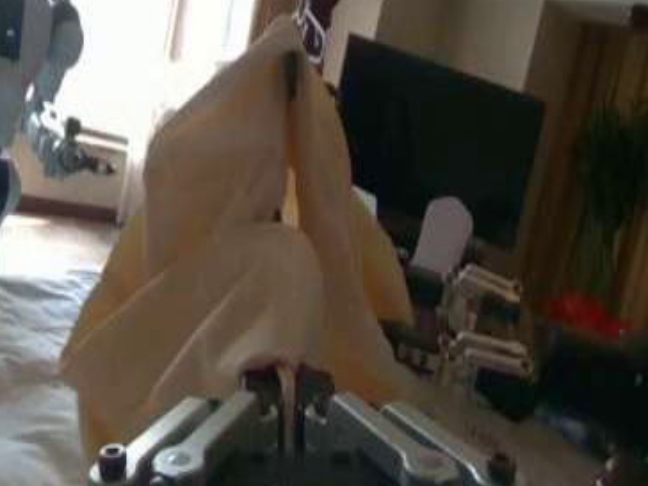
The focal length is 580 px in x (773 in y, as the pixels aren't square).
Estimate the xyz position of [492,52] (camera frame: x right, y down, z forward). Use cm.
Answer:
(148.0, -127.7, 526.7)

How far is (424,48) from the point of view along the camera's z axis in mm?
5447

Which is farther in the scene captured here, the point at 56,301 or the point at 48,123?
the point at 48,123

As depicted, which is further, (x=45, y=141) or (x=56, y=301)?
(x=45, y=141)

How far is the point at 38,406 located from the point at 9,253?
2.670 metres

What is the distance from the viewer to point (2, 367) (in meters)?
1.062

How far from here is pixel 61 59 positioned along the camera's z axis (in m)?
1.727

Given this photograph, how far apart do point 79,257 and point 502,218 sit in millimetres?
3137

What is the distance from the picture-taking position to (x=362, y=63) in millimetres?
4590

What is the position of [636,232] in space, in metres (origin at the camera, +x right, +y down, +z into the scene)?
(2.455, -0.075, 4.887)

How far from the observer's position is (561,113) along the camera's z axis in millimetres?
5400

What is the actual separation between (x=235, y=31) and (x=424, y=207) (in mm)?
2023

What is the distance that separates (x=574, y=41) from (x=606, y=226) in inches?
50.56

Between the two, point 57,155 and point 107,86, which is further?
point 107,86

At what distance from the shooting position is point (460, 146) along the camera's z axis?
4.584 metres

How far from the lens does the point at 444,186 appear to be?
182.61 inches

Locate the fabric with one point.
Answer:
(212, 239)

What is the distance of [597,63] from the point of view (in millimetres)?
5174
